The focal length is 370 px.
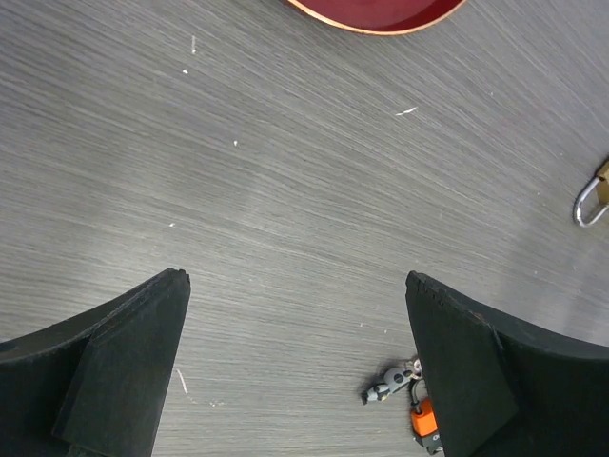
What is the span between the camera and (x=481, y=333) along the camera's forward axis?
87mm

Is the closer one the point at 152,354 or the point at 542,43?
the point at 152,354

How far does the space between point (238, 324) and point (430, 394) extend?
20.4 cm

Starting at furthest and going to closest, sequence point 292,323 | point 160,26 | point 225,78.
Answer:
point 292,323 → point 225,78 → point 160,26

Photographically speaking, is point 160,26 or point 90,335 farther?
point 160,26

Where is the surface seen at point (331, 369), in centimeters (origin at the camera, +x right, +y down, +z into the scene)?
(2.5, 13.4, 35.8)

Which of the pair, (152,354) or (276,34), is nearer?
(152,354)

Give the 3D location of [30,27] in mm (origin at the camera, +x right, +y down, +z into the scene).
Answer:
(-149, -111, 201)

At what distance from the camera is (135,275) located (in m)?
0.256

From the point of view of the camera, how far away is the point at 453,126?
360mm

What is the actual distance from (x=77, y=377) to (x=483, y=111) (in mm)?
406

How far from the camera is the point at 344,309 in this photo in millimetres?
349

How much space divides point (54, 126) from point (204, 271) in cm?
13.1

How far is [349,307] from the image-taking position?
351mm

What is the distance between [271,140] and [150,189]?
9.3 cm

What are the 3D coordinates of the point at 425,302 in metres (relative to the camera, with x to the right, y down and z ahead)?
(0.040, 0.024, 0.125)

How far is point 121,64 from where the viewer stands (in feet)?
0.735

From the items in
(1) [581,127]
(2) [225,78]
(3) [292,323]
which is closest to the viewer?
(2) [225,78]

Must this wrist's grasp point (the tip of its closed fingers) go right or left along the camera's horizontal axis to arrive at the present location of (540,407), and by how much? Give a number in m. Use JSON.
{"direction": "right", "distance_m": 0.046}

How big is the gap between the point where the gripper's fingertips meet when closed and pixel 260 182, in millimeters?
147

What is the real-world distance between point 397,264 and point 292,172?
0.147 meters

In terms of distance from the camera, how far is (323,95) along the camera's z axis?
0.951ft

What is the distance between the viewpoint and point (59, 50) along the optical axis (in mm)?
209

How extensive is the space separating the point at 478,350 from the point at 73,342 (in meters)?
0.090

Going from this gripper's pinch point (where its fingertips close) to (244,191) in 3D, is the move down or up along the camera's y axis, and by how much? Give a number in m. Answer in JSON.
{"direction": "up", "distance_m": 0.047}

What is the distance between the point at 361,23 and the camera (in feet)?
0.914

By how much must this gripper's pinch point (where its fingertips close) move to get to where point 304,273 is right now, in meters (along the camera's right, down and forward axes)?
(0.003, 0.019, 0.170)
